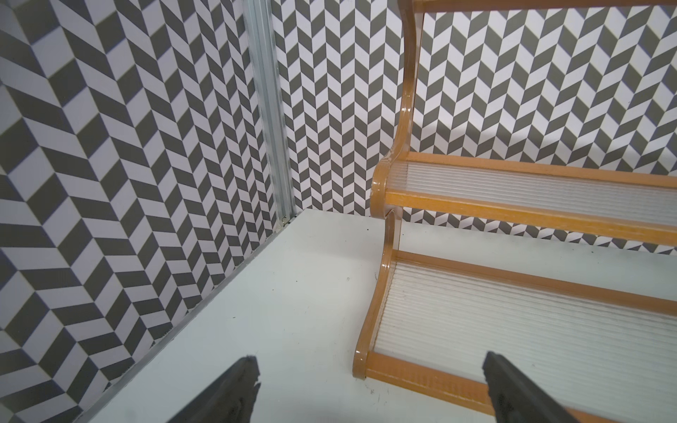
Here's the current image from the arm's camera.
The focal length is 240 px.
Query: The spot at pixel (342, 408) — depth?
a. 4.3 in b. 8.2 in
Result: b
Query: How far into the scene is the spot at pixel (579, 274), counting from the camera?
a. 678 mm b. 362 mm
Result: b
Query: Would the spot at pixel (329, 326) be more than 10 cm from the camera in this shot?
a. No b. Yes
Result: b
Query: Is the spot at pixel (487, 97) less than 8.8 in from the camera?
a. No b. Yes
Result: a
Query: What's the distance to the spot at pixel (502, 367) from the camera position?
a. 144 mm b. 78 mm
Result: b
